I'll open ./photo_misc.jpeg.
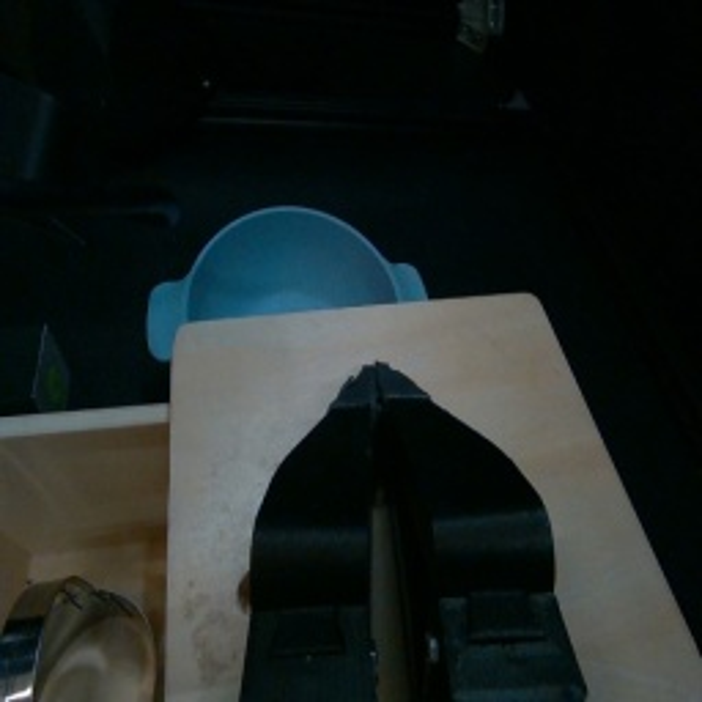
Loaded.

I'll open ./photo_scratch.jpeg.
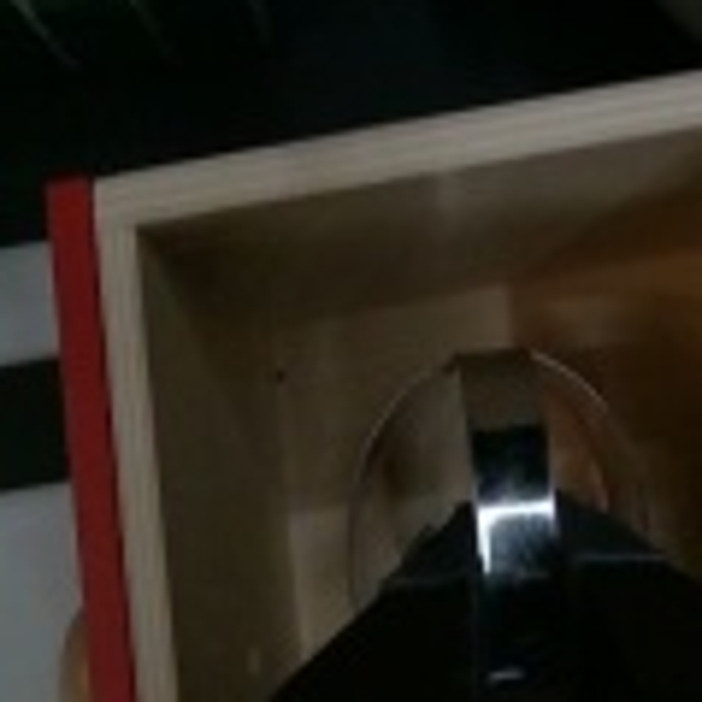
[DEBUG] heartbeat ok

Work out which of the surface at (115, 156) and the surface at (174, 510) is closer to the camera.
The surface at (174, 510).
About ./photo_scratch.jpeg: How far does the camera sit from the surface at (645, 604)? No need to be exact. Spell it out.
Four inches.
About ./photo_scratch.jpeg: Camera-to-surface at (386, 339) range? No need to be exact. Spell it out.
Nine inches.
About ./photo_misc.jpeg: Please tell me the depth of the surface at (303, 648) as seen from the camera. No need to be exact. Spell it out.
Three inches.
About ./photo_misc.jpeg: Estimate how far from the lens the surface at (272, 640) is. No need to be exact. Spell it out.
Three inches.
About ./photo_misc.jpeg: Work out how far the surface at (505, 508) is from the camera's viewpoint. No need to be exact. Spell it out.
Three inches.
